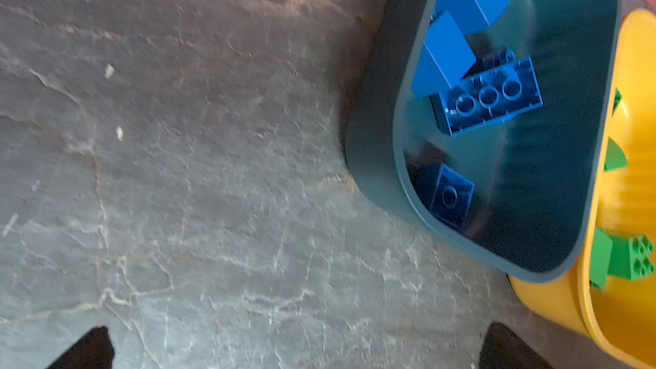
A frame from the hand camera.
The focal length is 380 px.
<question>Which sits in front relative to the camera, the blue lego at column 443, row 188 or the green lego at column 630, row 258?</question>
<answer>the blue lego</answer>
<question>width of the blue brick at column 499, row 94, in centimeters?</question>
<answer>about 3.3 cm</answer>
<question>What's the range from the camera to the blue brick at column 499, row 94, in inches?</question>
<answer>about 10.0 in</answer>
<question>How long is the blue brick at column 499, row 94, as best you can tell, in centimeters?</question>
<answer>about 7.2 cm</answer>
